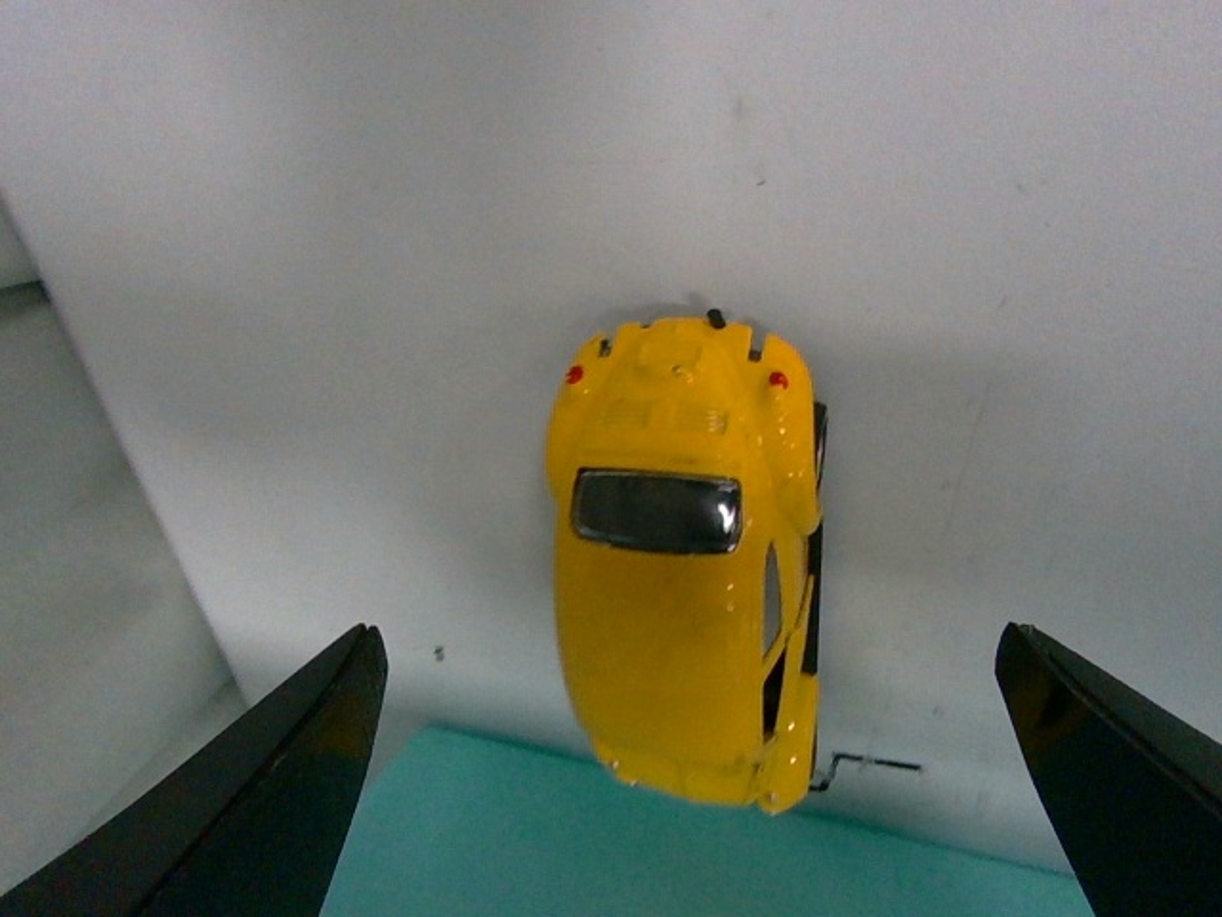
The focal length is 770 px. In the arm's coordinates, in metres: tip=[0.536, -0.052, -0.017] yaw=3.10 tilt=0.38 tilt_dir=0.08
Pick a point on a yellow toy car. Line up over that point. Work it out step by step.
Yellow toy car: pixel (684, 434)
Going straight down, the gripper lands at: (694, 592)
Gap right in the picture: about -0.006 m
Gap up in the picture: about 0.021 m
Picture right, in the arm's axes = (cos(yaw), sin(yaw)) = (cos(3.10), sin(3.10)) = (-0.999, 0.042)
Picture up, in the arm's axes = (-sin(yaw), cos(yaw)) = (-0.042, -0.999)
Move = gap right * picture right + gap up * picture up = -0.006 * (-0.999, 0.042) + 0.021 * (-0.042, -0.999) = (0.005, -0.021) m
New position = tip + move = (0.536, -0.052) + (0.005, -0.021) = (0.541, -0.073) m
Length of the move = sqrt(0.005^2 + (-0.021)^2) = 0.022 m
Lined up before the move (within 0.02 m)? 0.022 >= 0.02, so no
